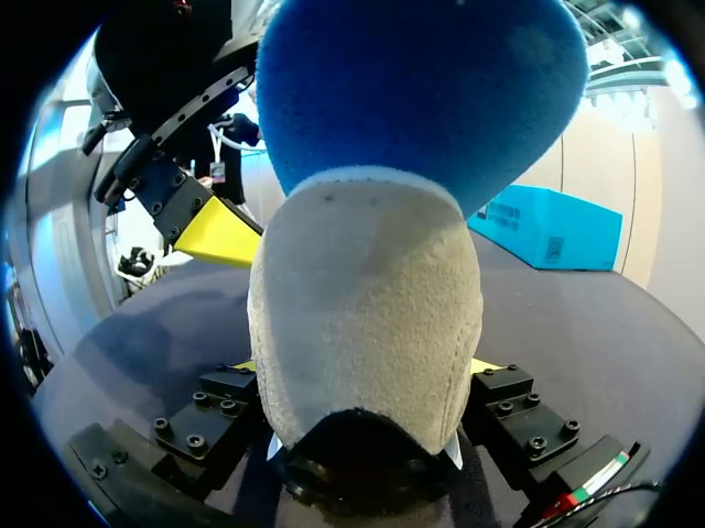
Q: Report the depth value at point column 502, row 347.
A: Approx. 162 millimeters.
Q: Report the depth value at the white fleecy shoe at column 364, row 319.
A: Approx. 52 millimeters.
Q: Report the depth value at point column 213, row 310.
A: Approx. 209 millimeters.
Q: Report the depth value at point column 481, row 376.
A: Approx. 74 millimeters.
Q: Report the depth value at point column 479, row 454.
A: Approx. 82 millimeters.
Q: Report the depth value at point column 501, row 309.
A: Approx. 217 millimeters.
